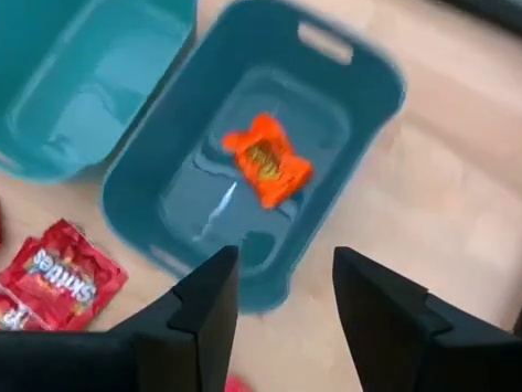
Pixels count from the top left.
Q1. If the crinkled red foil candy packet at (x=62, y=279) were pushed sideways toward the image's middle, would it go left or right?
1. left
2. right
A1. 2

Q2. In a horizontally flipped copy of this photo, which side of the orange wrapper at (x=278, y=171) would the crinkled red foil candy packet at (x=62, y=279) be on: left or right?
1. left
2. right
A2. 2

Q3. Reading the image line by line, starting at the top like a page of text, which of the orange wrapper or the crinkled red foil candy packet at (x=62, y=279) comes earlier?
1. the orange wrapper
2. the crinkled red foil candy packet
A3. 1

